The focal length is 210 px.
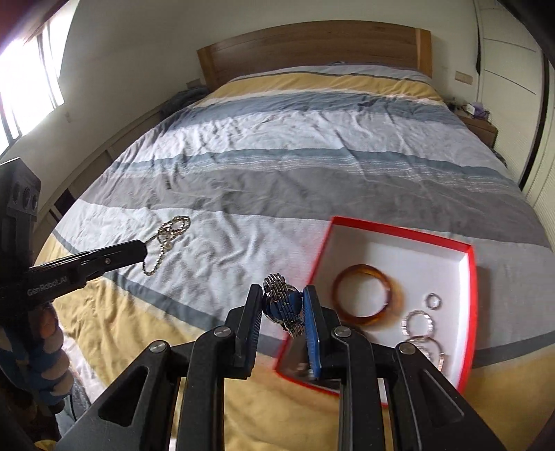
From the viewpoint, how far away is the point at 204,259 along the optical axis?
0.323 metres

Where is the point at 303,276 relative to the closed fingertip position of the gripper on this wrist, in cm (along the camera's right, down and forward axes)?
(2.6, 1.5, 14.3)

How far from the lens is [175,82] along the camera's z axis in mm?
1532

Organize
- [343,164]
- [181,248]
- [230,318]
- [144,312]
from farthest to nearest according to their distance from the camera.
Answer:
1. [343,164]
2. [181,248]
3. [144,312]
4. [230,318]

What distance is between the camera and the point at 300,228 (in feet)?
1.068

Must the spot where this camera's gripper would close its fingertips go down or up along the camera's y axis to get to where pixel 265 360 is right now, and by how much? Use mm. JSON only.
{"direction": "down", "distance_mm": 103}

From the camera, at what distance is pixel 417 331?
0.195m

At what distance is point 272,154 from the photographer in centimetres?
51.0

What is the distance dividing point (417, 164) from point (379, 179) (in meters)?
0.130

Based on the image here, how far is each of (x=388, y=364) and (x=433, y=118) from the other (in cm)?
93.3

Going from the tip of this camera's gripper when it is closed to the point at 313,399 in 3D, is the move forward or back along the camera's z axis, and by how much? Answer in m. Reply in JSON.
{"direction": "forward", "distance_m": 0.043}

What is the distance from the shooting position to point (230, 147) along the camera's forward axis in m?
0.590

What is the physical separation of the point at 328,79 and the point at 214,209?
1.117 m

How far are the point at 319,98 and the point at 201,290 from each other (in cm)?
92.6

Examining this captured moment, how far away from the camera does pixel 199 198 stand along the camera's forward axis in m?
0.425

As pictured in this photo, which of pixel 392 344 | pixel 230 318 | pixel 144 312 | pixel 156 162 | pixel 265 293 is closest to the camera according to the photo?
pixel 230 318

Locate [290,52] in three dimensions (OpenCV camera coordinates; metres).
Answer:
(0.057, -1.371, 1.153)

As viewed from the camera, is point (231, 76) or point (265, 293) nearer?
point (265, 293)

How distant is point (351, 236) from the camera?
0.938 feet

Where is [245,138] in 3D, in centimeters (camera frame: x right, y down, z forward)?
(-11.7, -30.5, 61.5)

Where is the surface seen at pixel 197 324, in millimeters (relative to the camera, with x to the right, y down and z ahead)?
(-114, 118, 253)

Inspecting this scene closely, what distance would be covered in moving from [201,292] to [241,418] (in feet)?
0.595

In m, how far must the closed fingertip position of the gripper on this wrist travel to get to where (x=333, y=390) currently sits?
0.120

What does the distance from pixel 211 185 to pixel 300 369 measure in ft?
1.339

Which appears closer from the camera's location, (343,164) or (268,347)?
(268,347)

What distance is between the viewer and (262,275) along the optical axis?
28.5 cm

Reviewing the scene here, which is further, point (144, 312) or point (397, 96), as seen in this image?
point (397, 96)
